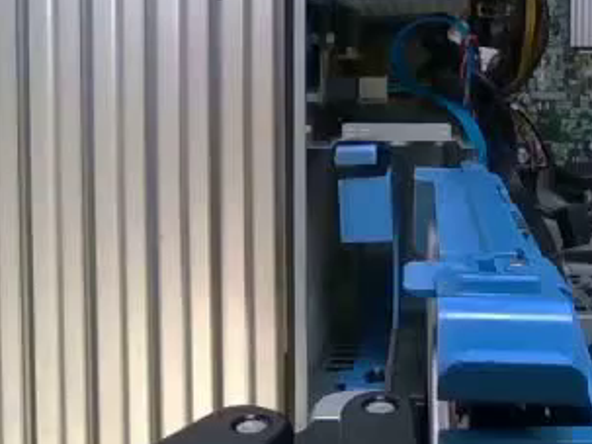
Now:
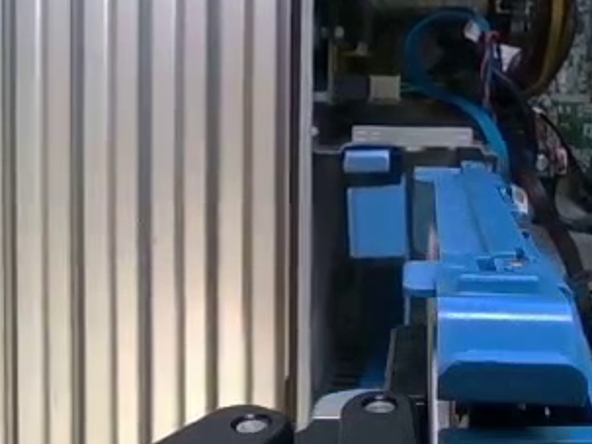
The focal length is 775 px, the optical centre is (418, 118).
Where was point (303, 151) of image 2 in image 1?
[298, 148]
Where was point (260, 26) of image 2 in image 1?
[258, 31]
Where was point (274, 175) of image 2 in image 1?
[273, 171]
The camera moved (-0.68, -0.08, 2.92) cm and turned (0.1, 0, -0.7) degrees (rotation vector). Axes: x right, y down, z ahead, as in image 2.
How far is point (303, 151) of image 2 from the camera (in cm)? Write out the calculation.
Same point in image 1: (298, 148)
Lens distortion: small
Corrected for the turn = (298, 148) rotated by (-0.1, 0, 0.7) degrees = (298, 148)
Disparity in x = 298 - 303 = -5 px, too small to triangulate
Depth by eye ~ 27.2 cm
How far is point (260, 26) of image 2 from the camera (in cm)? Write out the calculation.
Same point in image 1: (258, 31)
Lens distortion: small
Corrected for the turn = (258, 31) rotated by (-0.1, 0, 0.7) degrees = (259, 30)
Disparity in y = 30 - 26 = 4 px, too small to triangulate
Depth by eye ~ 44.0 cm
